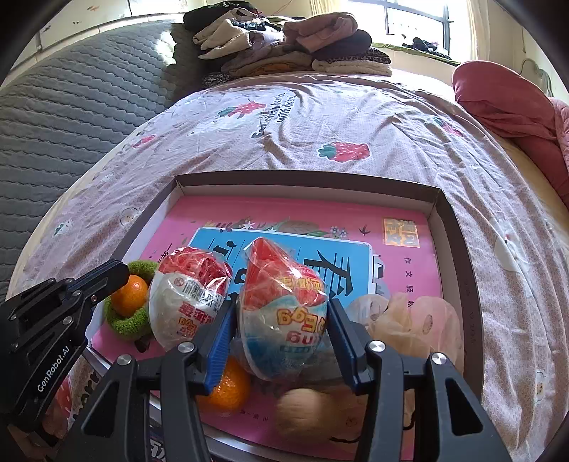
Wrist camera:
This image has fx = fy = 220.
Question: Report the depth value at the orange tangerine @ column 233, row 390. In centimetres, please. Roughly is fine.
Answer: 9

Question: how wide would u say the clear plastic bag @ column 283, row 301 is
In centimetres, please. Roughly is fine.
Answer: 4

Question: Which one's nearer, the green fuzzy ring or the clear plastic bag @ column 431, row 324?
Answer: clear plastic bag

